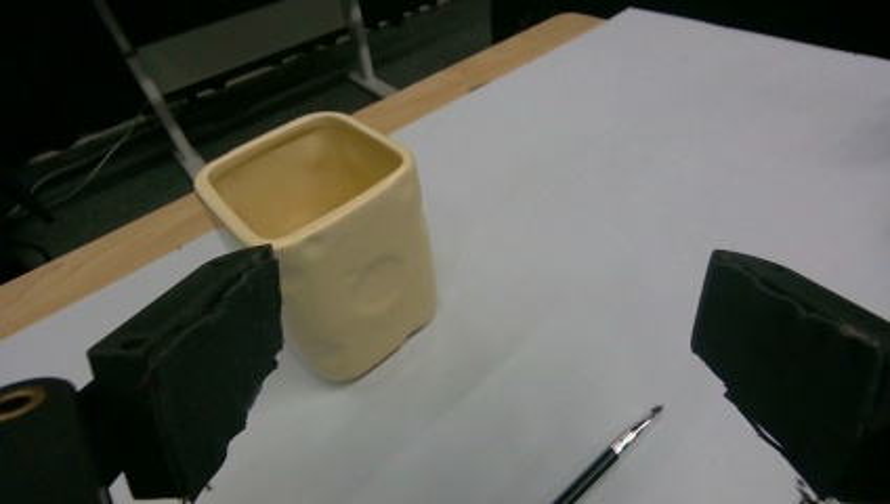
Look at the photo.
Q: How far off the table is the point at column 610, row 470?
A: Approximately 0.0 cm
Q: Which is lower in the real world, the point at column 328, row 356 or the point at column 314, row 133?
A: The point at column 328, row 356
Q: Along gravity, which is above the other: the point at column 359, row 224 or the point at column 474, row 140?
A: The point at column 359, row 224
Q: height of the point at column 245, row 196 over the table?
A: Approximately 8.8 cm
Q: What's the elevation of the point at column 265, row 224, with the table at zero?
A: Approximately 6.6 cm
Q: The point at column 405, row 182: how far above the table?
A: Approximately 10.8 cm
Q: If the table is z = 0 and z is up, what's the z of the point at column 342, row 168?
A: Approximately 7.9 cm
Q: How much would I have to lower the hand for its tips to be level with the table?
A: Approximately 13.8 cm
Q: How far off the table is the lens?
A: Approximately 22.6 cm
